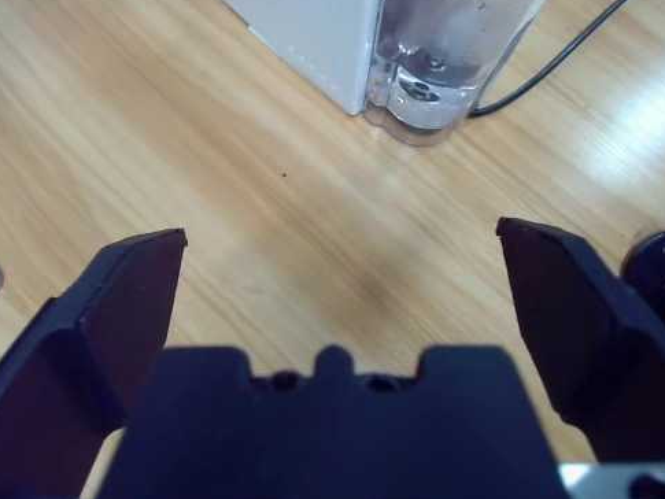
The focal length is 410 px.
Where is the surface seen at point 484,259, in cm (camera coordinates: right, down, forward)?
(11.2, 0.8, 30.1)

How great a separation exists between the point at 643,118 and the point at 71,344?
1.400ft

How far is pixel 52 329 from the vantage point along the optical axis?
7.1cm

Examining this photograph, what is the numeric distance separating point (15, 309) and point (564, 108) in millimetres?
446

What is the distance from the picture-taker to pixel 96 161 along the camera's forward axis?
31.2 centimetres

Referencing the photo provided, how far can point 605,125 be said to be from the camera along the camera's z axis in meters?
0.336

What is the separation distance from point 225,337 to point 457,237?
0.599 feet

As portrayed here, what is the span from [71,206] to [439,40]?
27.7 centimetres

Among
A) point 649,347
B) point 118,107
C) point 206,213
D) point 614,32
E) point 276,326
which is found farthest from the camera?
point 614,32

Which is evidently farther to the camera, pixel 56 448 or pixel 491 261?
pixel 491 261

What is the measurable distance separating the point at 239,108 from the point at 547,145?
251 mm

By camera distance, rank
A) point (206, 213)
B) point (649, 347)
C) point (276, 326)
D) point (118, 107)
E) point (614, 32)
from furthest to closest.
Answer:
point (614, 32) → point (118, 107) → point (206, 213) → point (276, 326) → point (649, 347)

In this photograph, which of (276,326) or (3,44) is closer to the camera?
(276,326)

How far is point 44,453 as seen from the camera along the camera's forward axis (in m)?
0.068

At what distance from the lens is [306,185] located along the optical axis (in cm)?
31.3

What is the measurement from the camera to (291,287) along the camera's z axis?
0.290m

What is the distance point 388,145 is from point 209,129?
0.143 metres

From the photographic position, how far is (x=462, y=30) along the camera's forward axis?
21.3cm

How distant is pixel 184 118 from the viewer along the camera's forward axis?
0.325m

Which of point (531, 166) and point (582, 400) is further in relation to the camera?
point (531, 166)

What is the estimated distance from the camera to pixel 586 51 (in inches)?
14.02

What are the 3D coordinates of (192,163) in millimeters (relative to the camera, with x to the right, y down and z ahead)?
(-108, -66, 315)

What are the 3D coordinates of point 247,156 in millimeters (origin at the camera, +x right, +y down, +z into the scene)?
(-66, -72, 318)
